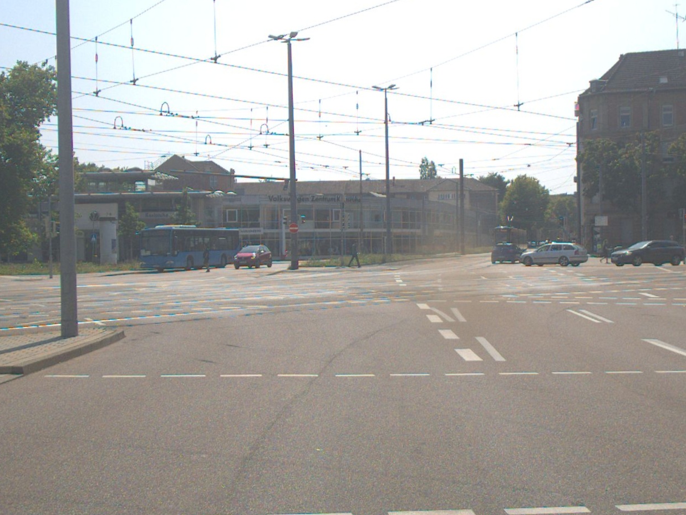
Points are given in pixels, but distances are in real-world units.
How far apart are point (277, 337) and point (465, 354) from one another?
3711 millimetres

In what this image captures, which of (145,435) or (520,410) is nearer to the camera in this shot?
(145,435)

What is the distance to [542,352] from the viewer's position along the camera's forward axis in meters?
13.4

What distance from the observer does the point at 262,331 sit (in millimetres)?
16401

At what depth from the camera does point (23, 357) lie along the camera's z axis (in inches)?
455

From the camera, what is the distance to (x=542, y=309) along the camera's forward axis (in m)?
20.9

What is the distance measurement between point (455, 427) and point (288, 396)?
2287mm

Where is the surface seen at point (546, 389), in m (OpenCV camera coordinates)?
(2.22, 1.37, 9.77)

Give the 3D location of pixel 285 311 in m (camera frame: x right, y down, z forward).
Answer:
(-1.30, 1.17, 20.40)

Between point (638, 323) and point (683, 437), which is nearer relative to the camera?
point (683, 437)

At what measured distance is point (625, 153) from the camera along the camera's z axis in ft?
260

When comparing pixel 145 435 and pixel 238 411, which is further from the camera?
pixel 238 411

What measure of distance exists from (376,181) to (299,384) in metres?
57.7

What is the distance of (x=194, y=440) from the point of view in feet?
23.7

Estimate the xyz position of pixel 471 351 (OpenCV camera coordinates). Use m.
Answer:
(1.93, 1.34, 13.45)

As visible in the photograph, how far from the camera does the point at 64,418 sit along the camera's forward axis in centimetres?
819

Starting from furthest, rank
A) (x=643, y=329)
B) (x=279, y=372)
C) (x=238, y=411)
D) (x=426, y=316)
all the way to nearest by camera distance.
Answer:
1. (x=426, y=316)
2. (x=643, y=329)
3. (x=279, y=372)
4. (x=238, y=411)

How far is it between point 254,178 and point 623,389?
155 ft

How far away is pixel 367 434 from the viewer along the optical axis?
7.50 meters

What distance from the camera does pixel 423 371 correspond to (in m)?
11.5

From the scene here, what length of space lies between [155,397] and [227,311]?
11281 mm

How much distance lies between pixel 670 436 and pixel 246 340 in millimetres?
8714

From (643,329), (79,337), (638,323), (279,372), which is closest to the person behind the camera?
(279,372)
